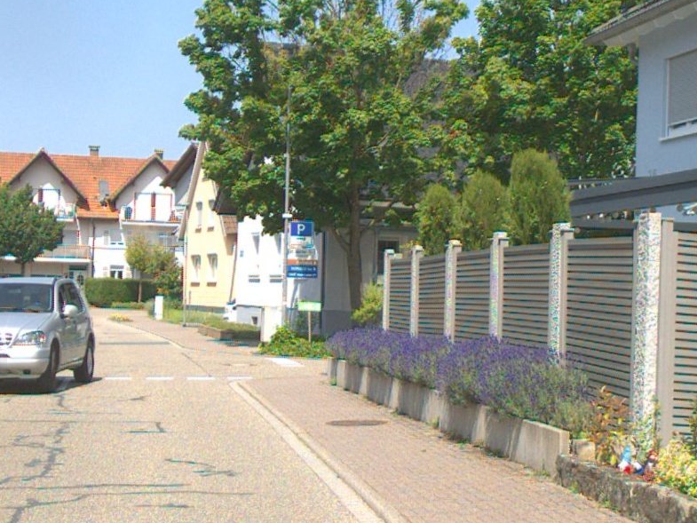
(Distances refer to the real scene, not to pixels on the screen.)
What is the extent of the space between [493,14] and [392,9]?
407 cm

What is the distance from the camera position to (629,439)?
11.6m

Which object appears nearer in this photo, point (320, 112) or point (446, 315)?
point (446, 315)

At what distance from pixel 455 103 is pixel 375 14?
137 inches

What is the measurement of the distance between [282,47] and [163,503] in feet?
99.1

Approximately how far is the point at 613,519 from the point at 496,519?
2.56ft

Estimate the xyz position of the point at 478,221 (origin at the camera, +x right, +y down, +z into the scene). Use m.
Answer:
(1.66, -0.49, 18.65)

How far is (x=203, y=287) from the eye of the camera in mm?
76457

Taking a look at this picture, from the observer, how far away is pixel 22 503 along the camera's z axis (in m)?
10.7

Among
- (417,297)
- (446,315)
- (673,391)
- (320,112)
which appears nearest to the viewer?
(673,391)

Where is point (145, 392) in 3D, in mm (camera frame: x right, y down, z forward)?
(-3223, 1981, 22548)

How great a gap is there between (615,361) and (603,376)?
37 centimetres

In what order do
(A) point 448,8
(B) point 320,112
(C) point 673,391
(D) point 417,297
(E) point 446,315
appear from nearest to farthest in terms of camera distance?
(C) point 673,391
(E) point 446,315
(D) point 417,297
(B) point 320,112
(A) point 448,8

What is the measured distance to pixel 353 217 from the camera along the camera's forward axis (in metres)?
38.8

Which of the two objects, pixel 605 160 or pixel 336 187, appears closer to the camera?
pixel 336 187

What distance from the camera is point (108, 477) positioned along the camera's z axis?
1224cm

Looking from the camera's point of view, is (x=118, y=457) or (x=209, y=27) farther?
(x=209, y=27)

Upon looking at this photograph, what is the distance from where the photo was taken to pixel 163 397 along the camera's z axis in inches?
854

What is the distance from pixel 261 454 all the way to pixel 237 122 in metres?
25.0

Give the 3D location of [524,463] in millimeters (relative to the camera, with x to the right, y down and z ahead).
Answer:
(1568, 1724, 12905)

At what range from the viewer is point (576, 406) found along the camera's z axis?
1255cm

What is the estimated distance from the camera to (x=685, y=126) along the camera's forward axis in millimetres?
23972

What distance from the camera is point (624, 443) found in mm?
11540
